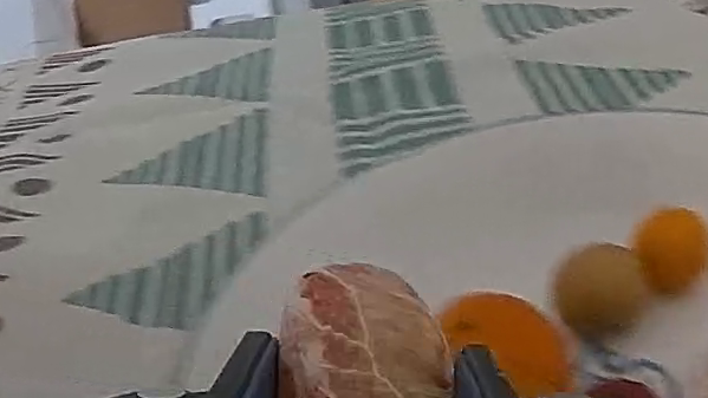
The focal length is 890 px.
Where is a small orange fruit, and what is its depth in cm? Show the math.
Pixel: (527, 345)
Opposite edges: (453, 302), (569, 379)
Span in pixels = sqrt((569 - 453)**2 + (379 - 302)**2) = 139 px
Physical span ~ 3.3 cm
Distance from the camera = focal length * physical span / span in pixels = 890 * 3.3 / 139 = 21.1 cm
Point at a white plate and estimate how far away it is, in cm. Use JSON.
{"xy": [481, 211], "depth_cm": 27.1}
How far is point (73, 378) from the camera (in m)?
0.26
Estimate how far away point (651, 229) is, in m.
0.24
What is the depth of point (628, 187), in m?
0.27
